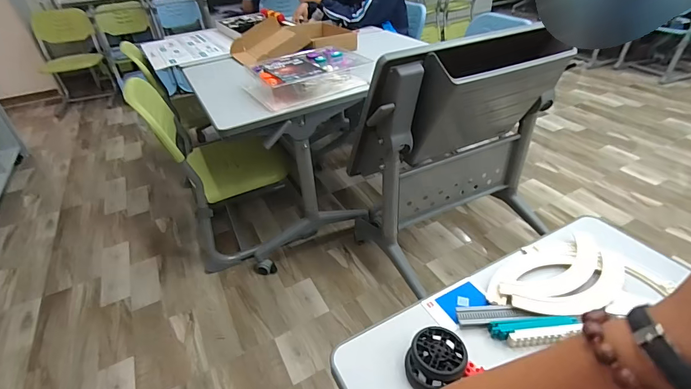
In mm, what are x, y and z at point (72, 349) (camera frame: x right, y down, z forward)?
(-883, 498, 1161)

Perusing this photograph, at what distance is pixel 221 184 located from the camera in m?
1.24

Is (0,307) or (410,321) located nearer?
(410,321)

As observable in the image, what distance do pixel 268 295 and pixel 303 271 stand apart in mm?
157

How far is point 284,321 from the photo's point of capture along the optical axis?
1.21m

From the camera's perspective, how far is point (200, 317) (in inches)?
48.91

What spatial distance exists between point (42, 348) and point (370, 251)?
1158 mm

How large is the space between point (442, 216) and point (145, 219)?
4.652 ft

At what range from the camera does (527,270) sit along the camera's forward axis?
500 mm

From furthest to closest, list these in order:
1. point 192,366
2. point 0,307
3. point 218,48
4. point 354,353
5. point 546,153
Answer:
point 546,153, point 218,48, point 0,307, point 192,366, point 354,353

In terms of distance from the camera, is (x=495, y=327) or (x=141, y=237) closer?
(x=495, y=327)

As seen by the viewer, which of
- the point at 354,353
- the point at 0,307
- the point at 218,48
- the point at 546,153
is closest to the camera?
the point at 354,353

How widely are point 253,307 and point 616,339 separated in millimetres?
1215

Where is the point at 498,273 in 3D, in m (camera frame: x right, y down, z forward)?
(0.212, 0.109, 0.497)

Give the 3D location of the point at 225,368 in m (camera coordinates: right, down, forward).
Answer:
(-0.362, 0.524, 1.085)

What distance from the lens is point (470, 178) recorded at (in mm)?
1348

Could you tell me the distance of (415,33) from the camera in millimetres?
2171

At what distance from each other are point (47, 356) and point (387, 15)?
211.5 centimetres

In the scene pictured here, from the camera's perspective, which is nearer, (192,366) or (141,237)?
(192,366)

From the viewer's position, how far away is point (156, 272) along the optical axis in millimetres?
1431

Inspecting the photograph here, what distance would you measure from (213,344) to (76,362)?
42.2 centimetres

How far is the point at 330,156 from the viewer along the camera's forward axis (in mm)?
2055

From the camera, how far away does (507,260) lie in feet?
1.72
